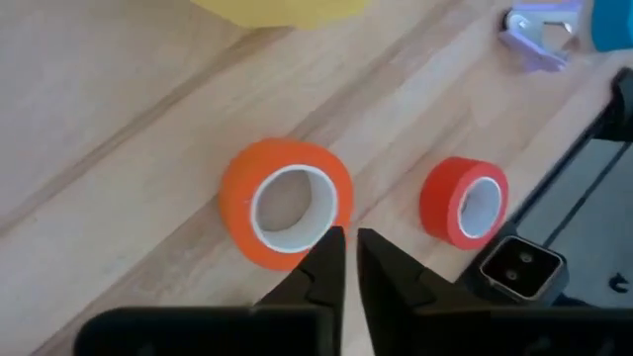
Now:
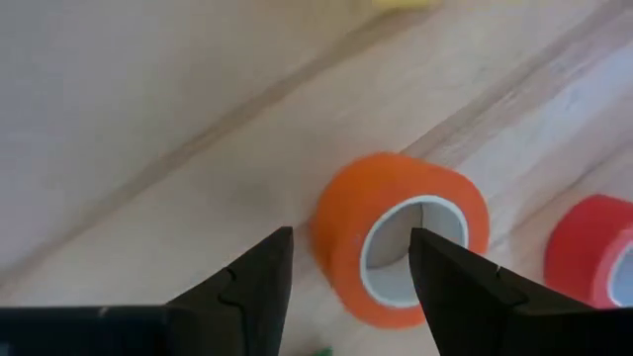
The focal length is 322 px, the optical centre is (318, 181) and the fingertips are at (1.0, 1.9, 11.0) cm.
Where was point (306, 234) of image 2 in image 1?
[216, 209]
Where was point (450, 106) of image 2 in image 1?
[318, 98]
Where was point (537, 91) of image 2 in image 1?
[385, 82]
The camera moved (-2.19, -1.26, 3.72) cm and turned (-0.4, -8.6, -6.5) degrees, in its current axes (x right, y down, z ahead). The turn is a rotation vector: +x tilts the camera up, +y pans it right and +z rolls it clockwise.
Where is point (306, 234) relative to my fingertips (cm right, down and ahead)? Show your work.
Match in image 1: (216, 209)
Lens distortion: small
Without the rotation = (216, 209) rotated by (0.4, 8.6, 6.5) degrees = (265, 197)
Shift in x = 265 - 306 = -41 px
Pixels from centre = 265 - 318 = -53 px
Depth = (focal length * move right - pixels from centre * move ahead) / shift = (322 * (-2.19) - (-53) * 3.72) / (-41) = (-705.18 - (-197.16)) / (-41) = -508.02 / (-41) = 12.4 cm
Right of the camera = (x - centre x) * depth / focal length = (306 - 318) * 12.4 / 322 = -0.5 cm
Down from the camera = (y - centre y) * depth / focal length = (234 - 181) * 12.4 / 322 = 2.0 cm
From the fingertips = (right, down, depth) - fingertips = (-0.5, 2.0, 12.4) - (1.0, 1.9, 11.0) = (-1.5, 0.1, 1.4) cm
Between the fingers? maybe
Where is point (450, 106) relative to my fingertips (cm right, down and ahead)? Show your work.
Match in image 1: (318, 98)
Lens distortion: small
Without the rotation = (318, 98) rotated by (0.4, 8.6, 6.5) degrees = (376, 98)
Shift in x = 376 - 450 = -74 px
Pixels from centre = 376 - 318 = 58 px
Depth = (focal length * move right - pixels from centre * move ahead) / shift = (322 * (-2.19) - 58 * 3.72) / (-74) = (-705.18 - 215.76) / (-74) = -920.94 / (-74) = 12.4 cm
Right of the camera = (x - centre x) * depth / focal length = (450 - 318) * 12.4 / 322 = 5.1 cm
Down from the camera = (y - centre y) * depth / focal length = (106 - 181) * 12.4 / 322 = -2.9 cm
From the fingertips = (right, down, depth) - fingertips = (5.1, -2.9, 12.4) - (1.0, 1.9, 11.0) = (4.1, -4.8, 1.4) cm
Between the fingers? no
